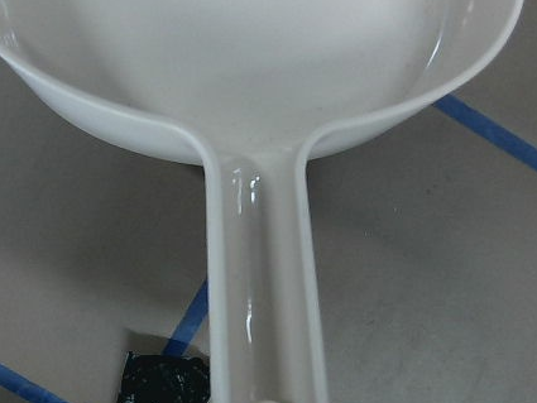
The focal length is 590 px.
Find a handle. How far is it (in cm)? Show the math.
Position in the image: (267, 364)
Endpoints: (211, 353), (321, 344)
Apparent size = √((321 − 211)² + (353 − 344)²) = 110 px
Physical size ≈ 2.8 cm
Distance from the camera = focal length × physical size / apparent size = 590 × 2.8 / 110 = 15.0 cm
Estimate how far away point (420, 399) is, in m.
0.315
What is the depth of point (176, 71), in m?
0.216
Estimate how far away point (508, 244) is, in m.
0.312
